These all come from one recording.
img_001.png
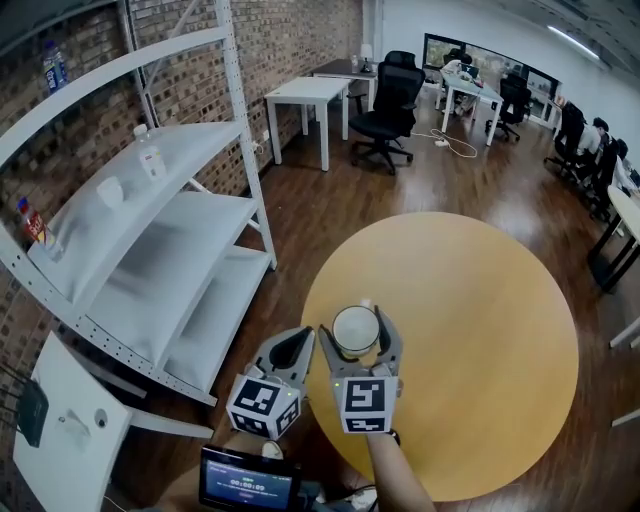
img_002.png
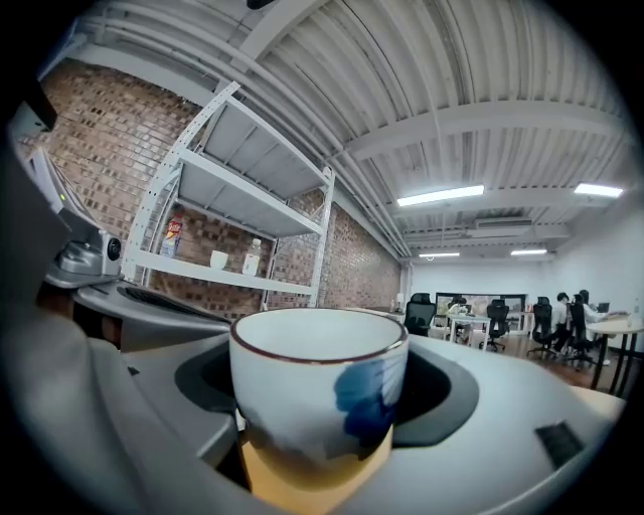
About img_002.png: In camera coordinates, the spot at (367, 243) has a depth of 9.4 ft.
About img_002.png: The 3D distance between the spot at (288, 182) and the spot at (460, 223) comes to 12.0 ft.
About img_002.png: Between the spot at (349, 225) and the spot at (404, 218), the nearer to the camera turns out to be the spot at (349, 225).
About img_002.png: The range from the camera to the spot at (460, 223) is 8.6 ft.
